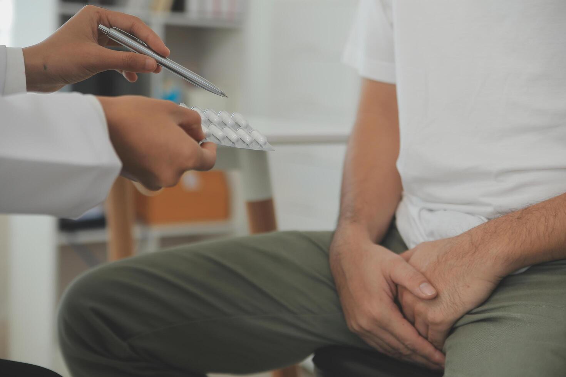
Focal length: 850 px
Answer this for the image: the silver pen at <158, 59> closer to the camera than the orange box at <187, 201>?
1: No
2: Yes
2
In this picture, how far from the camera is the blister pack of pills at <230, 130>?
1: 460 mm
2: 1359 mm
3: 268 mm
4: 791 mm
4
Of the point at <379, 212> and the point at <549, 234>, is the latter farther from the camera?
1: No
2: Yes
1
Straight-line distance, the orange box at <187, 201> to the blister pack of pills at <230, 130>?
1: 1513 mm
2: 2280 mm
1
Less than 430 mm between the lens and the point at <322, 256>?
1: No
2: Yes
1
